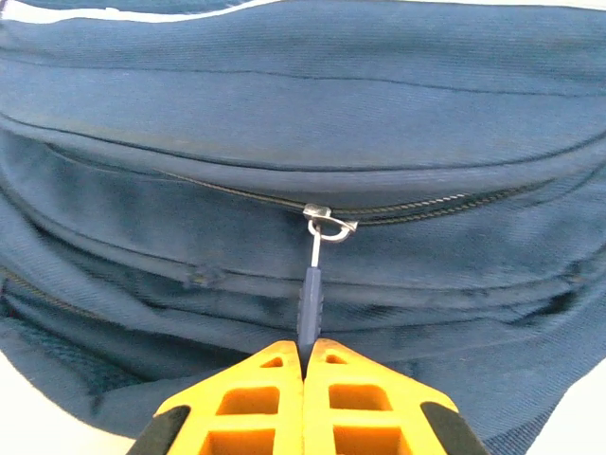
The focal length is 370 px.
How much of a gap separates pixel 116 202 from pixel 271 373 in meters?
0.096

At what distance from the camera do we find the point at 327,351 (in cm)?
8.5

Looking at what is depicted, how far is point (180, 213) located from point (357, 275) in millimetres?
67

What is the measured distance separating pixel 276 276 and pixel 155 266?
1.74 inches

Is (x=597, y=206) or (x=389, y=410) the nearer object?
(x=389, y=410)

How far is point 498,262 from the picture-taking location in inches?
4.84

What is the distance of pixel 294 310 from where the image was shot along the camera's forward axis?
130 mm

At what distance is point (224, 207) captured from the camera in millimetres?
132

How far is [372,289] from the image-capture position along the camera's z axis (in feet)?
0.408

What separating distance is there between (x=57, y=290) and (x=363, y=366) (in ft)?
0.387

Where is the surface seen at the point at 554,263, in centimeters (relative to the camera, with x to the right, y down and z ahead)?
(8.4, 1.2, 12.1)

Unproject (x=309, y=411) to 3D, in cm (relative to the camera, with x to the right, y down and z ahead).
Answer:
(0.2, 3.0, 6.1)

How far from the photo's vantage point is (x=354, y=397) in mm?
73

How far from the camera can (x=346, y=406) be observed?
0.241 ft

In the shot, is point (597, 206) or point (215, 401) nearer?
point (215, 401)

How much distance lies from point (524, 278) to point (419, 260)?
3.5 cm

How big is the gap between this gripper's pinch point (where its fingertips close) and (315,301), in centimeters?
1.8

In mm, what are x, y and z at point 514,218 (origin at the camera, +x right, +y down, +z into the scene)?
(70, -3, 121)

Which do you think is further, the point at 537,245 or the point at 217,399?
the point at 537,245

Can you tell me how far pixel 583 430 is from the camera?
0.124 metres

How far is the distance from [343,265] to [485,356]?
0.190 feet

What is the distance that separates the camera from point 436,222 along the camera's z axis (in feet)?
0.393

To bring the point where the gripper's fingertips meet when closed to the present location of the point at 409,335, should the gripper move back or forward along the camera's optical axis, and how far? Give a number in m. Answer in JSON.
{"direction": "forward", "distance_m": 0.035}

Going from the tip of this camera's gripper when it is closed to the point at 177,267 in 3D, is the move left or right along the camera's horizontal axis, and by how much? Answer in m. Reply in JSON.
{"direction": "left", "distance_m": 0.046}

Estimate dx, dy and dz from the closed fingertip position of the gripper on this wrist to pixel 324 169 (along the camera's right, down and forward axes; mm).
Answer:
(5, -51, 15)
